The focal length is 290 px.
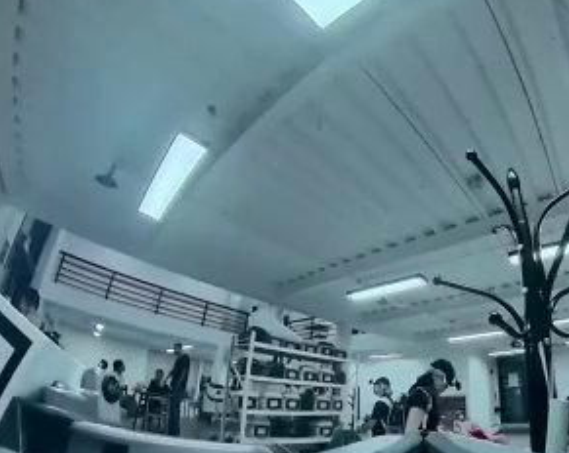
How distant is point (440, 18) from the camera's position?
1.240 m

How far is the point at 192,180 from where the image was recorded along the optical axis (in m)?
2.751

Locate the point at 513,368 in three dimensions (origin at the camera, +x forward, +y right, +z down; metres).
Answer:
(3.723, 3.897, 2.511)

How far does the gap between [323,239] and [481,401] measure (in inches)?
147.51

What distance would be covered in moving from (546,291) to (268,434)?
430.9 cm

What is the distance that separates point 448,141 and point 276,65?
1209 millimetres

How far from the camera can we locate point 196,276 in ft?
16.657

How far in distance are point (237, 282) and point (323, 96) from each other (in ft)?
11.465

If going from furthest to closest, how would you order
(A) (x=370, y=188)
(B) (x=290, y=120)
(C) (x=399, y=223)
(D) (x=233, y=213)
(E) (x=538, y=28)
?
(D) (x=233, y=213)
(C) (x=399, y=223)
(A) (x=370, y=188)
(B) (x=290, y=120)
(E) (x=538, y=28)

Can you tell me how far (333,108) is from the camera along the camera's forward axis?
1936mm

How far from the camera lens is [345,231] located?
10.340ft

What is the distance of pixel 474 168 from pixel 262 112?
154.2 cm

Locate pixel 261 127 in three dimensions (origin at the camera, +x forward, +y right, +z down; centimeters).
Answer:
(195.2, -16.3, -60.6)

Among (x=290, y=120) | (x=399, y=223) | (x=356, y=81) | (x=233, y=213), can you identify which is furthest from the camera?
(x=233, y=213)

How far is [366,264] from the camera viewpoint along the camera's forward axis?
346.9 cm

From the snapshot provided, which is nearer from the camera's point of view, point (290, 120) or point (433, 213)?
point (290, 120)

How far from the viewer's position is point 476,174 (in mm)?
1993

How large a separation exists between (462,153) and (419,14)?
1.119 meters

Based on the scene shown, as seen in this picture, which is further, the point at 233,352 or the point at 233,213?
the point at 233,352

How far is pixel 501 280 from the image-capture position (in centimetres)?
326.1

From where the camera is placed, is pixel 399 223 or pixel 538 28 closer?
pixel 538 28

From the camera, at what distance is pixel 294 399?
4039 millimetres

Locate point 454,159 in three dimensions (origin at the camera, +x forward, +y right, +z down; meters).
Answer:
(1.946, 1.191, -0.554)
